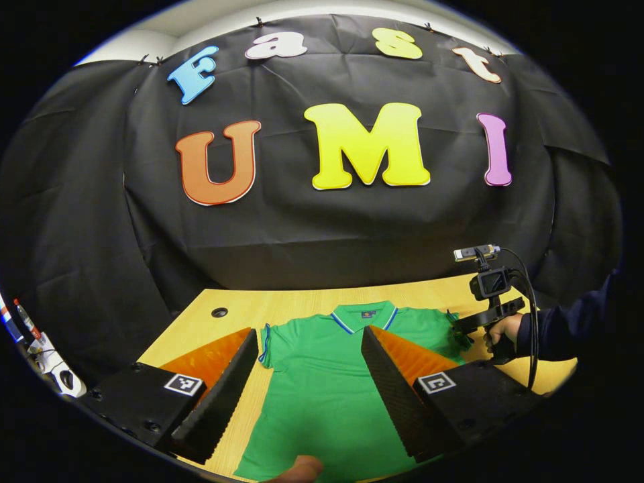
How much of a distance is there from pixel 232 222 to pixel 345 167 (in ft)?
1.247

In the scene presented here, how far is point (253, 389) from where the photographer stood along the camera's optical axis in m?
0.302

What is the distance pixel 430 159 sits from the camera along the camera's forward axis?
53.9cm

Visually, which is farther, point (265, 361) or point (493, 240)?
point (493, 240)

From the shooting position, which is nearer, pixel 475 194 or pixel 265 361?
pixel 265 361

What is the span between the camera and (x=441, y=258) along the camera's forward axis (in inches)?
24.35

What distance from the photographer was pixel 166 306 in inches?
27.22

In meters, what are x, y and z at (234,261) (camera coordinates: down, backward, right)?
(0.074, -0.648, -0.282)

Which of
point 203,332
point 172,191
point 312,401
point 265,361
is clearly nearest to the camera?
point 312,401

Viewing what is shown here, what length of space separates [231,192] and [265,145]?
18.9 cm

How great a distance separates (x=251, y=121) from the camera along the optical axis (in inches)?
21.05

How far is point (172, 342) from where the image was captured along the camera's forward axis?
40.5 centimetres

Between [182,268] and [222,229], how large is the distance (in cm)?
27.4

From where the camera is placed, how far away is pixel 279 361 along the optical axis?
379 millimetres

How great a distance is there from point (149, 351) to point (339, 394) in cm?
47.8

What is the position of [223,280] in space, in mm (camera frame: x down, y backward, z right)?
(154, -679, -341)

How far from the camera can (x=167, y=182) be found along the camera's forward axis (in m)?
0.563
